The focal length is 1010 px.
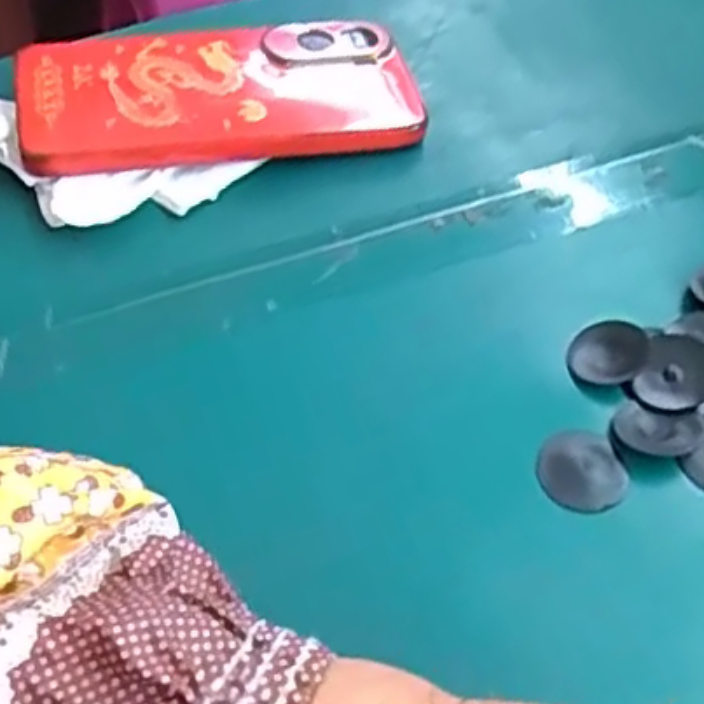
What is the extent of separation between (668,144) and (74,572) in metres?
0.308

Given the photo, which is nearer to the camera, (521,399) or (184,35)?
(521,399)

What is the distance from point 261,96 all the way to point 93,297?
0.111 metres

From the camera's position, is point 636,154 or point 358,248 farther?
point 636,154

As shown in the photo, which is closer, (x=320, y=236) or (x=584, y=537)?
(x=584, y=537)

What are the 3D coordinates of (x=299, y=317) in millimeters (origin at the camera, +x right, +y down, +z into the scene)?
(-19, -12, 364)

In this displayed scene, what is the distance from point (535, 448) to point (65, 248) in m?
0.184

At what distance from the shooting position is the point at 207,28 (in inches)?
17.00

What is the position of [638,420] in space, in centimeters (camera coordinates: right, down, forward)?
(9.3, 2.2, 34.3)

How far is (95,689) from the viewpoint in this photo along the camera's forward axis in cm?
21.0

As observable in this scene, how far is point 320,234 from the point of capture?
15.39 inches

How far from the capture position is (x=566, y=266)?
386 millimetres

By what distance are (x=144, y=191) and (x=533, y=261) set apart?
0.494 feet

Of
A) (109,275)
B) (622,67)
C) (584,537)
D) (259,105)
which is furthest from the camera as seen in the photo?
(622,67)

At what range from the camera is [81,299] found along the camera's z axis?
0.359 meters

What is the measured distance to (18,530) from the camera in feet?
0.692

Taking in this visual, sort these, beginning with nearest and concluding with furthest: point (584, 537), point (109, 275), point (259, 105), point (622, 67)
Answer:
point (584, 537) → point (109, 275) → point (259, 105) → point (622, 67)

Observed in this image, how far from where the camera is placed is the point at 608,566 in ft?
1.033

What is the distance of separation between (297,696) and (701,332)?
207 mm

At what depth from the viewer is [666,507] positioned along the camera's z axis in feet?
1.078

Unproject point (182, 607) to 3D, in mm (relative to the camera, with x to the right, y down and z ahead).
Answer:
(-39, 58, 228)

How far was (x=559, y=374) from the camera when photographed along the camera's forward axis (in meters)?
0.356

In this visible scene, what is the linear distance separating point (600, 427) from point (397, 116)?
0.502 ft
